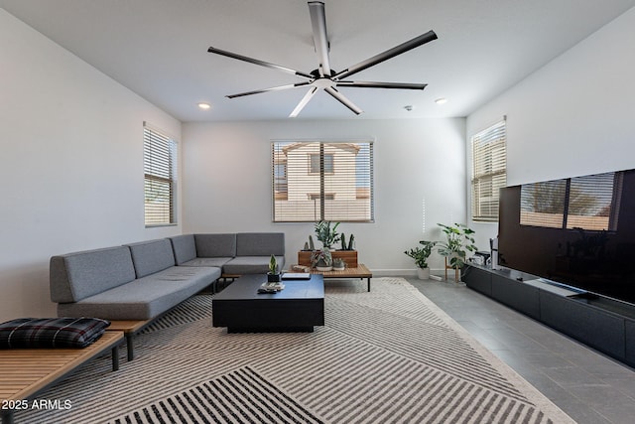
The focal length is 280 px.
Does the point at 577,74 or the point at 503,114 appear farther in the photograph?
the point at 503,114

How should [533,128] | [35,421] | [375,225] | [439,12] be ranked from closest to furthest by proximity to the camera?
[35,421] < [439,12] < [533,128] < [375,225]

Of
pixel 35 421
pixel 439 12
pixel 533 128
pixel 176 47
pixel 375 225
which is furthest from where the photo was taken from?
pixel 375 225

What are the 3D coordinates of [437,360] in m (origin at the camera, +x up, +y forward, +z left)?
(-1.16, 2.15, -0.93)

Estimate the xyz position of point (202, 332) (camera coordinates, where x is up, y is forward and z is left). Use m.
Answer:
(-1.20, 2.75, 1.14)

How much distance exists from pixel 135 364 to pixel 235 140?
3986mm

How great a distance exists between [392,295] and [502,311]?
1.30m

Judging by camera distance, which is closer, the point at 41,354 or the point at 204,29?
the point at 41,354

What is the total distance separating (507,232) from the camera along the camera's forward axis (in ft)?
11.3

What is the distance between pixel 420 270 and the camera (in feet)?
16.0

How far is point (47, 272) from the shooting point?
263 cm

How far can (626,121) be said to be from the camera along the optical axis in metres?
2.38

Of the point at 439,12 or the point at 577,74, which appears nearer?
the point at 439,12

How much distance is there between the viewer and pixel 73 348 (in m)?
1.80

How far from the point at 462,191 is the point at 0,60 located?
610 centimetres

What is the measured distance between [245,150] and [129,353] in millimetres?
3796

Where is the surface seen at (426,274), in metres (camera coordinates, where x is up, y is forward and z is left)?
(-1.10, 4.85, -1.92)

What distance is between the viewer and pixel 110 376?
1.98 metres

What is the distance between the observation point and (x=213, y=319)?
102 inches

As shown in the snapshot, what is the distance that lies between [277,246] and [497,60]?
3.99m

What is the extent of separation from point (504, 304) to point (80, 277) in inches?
179

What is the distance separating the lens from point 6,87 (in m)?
2.33

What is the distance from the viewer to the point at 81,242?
3002 mm
